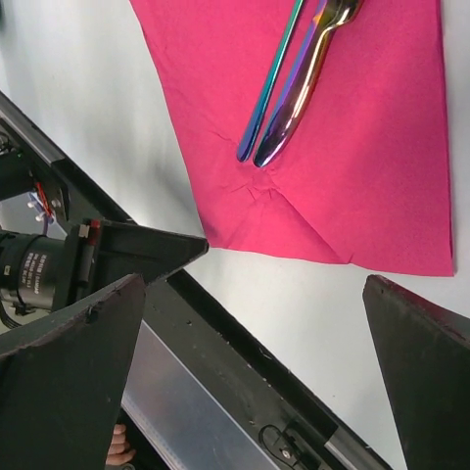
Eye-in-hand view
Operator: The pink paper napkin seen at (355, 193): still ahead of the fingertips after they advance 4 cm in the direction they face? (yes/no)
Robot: Yes
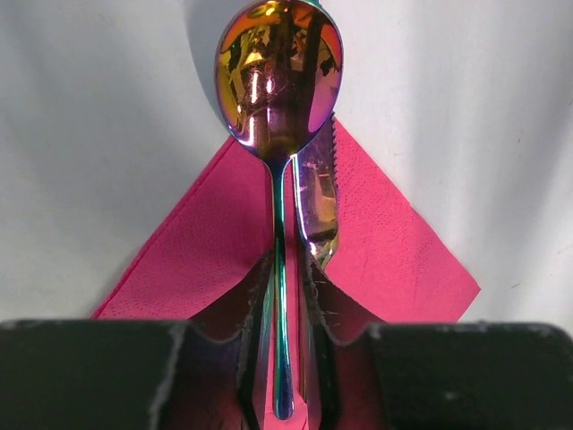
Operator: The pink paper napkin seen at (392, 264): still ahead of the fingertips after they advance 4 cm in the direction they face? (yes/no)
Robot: No
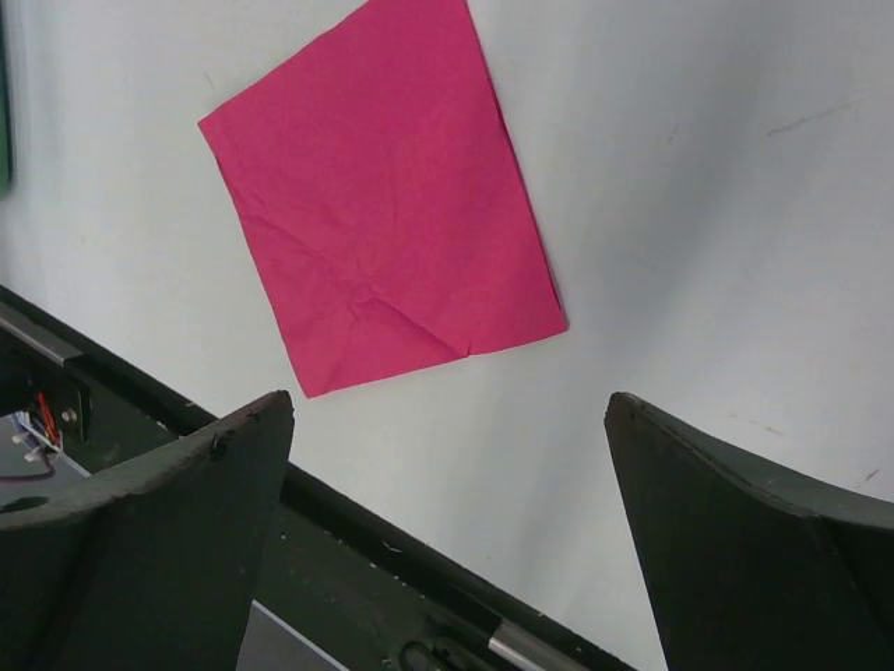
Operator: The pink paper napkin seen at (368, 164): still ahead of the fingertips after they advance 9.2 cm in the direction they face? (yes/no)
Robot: Yes
